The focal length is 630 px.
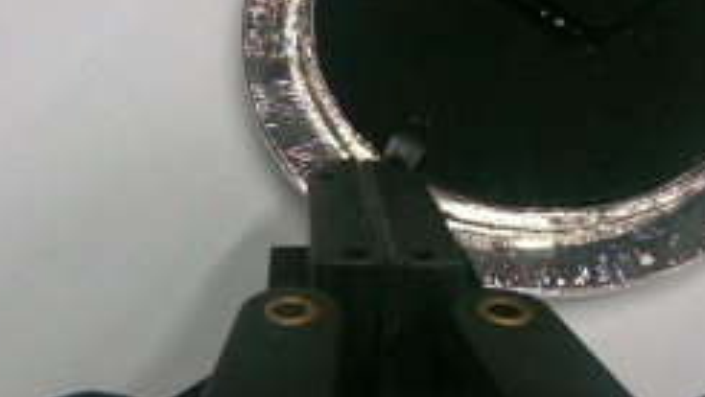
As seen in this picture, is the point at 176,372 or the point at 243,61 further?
the point at 243,61

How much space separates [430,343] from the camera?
0.266 feet

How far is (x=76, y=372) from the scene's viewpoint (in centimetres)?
9.5

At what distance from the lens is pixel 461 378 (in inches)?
2.73

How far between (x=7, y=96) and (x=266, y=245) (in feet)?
0.192

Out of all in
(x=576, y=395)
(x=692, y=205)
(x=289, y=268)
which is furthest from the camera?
(x=692, y=205)

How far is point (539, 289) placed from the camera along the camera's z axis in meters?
0.105

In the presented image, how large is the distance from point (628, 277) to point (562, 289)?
1.2 centimetres

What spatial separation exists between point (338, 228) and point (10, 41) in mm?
84

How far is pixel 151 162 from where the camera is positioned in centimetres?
11.5

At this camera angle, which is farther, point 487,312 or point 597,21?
point 597,21

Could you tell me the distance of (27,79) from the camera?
0.121 meters

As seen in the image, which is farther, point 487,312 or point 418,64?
point 418,64

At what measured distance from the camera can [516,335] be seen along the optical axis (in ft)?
0.230

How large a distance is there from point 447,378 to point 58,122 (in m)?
0.086

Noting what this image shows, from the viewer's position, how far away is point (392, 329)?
0.264 feet

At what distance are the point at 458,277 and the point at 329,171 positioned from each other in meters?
0.035

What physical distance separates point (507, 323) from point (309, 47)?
0.243ft

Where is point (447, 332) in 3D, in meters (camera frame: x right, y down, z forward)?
(0.011, 0.016, 0.074)

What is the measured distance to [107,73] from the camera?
0.124 meters

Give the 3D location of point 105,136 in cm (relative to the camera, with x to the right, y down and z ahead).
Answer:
(-4.7, -1.2, 11.7)

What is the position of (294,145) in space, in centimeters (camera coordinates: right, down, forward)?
(-1.0, -0.9, 11.2)

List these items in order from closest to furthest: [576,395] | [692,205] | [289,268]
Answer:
[576,395] < [289,268] < [692,205]
